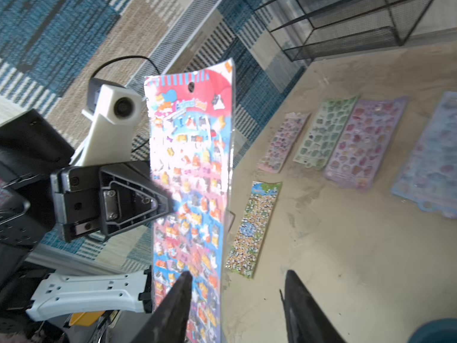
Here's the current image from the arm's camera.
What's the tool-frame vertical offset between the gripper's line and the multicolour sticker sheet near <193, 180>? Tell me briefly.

Jog 0.9 cm up.

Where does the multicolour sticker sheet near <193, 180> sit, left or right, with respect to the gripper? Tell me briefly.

Pretty sure it's left.

